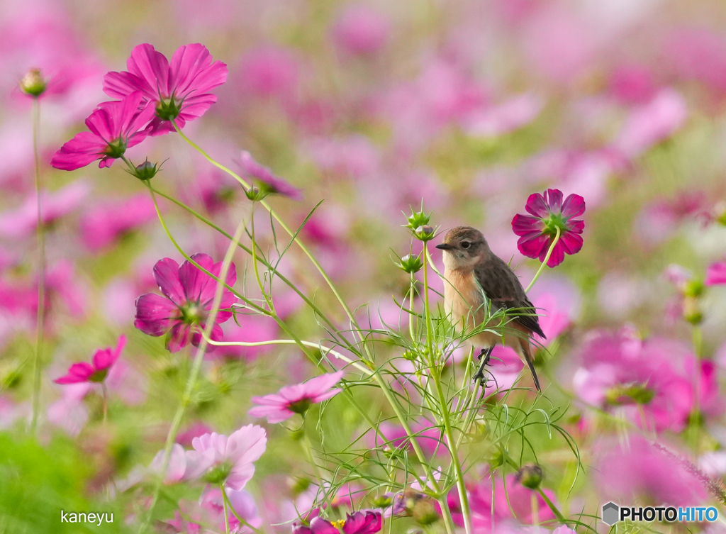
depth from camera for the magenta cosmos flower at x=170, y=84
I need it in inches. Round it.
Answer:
23 inches
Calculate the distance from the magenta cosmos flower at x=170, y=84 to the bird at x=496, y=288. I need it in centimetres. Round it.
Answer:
28 centimetres
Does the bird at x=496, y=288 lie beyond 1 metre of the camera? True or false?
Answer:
False
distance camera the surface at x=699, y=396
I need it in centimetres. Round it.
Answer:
74 centimetres
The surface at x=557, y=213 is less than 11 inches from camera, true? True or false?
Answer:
False
